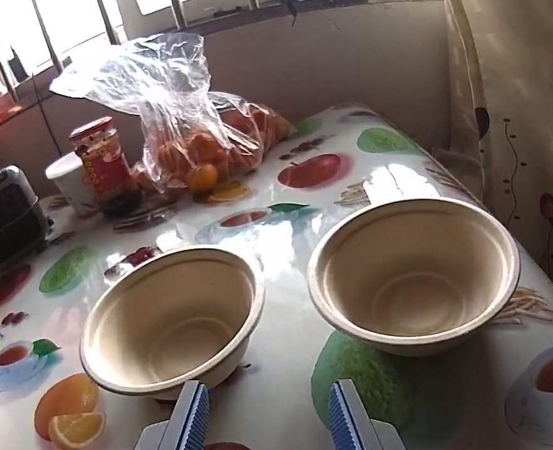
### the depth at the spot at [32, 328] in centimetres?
33.5 centimeters

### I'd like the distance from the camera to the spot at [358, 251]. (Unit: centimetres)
26.6 centimeters

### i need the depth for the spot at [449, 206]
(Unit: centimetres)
25.1 centimeters

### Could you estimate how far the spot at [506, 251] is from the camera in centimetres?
19.9 centimeters

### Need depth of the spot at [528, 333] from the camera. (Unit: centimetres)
20.0 centimeters

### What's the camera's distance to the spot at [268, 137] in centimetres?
56.0 centimeters

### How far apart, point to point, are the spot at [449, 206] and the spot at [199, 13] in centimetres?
64.3 centimeters

